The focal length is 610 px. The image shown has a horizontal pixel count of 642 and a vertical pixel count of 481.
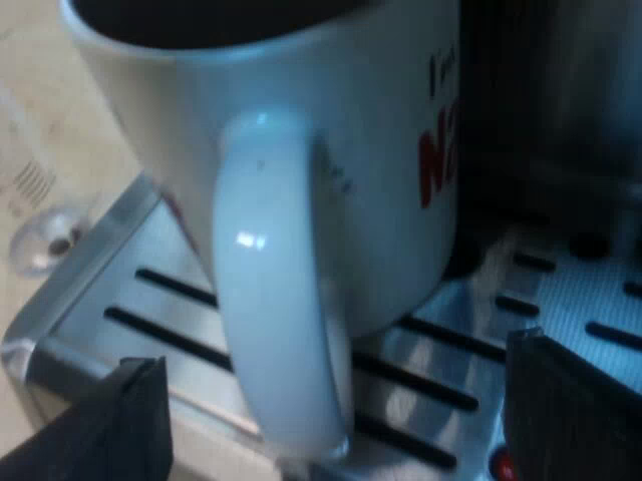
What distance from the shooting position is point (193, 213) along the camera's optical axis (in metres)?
0.137

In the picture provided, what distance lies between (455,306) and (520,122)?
61 millimetres

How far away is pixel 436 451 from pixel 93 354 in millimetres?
103

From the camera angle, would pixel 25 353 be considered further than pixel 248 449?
Yes

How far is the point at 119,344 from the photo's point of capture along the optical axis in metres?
0.183

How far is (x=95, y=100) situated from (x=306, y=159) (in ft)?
0.970

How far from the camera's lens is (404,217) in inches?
5.51

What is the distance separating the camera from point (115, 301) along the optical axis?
19.3cm

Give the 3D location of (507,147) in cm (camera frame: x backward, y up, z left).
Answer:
(-19.7, 3.3, -5.7)

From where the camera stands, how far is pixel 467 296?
173 mm

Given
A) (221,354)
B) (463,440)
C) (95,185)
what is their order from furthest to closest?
(95,185)
(221,354)
(463,440)

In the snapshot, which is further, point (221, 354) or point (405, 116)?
point (221, 354)

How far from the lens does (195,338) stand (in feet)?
0.588

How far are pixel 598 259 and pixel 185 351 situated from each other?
0.121m

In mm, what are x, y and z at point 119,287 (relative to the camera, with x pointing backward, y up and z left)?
(-196, -11, 67)

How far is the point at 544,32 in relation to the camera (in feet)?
0.525

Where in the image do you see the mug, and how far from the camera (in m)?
[331,150], 0.115 m

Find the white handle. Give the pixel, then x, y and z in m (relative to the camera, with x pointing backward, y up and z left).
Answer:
(280, 301), at (-0.091, -0.007, 0.007)

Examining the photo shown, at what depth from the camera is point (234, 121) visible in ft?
0.356
